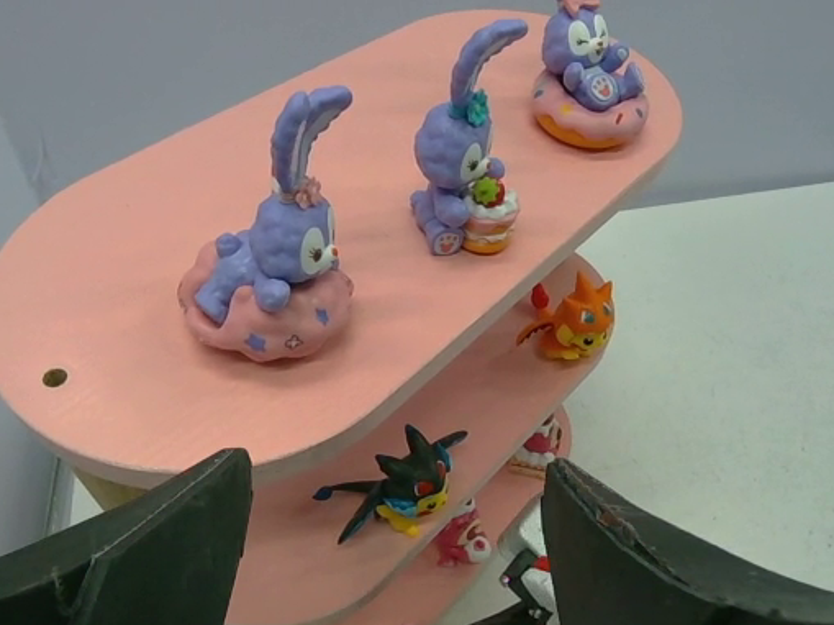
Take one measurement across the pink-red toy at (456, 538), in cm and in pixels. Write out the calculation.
Physical size ≈ 4.3 cm
Edge pixels: (435, 547), (482, 528)
Size in pixels = √((482 - 435)² + (547 - 528)²) = 51 px
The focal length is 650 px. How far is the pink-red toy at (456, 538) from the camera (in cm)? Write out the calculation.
Distance from the camera = focal length · physical size / size in pixels = 650 · 4.3 / 51 = 54.8 cm
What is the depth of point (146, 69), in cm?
64.4
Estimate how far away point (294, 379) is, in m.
0.233
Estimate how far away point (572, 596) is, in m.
0.119
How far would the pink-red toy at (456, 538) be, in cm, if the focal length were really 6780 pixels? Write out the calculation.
Distance from the camera = focal length · physical size / size in pixels = 6780 · 4.3 / 51 = 571.6 cm
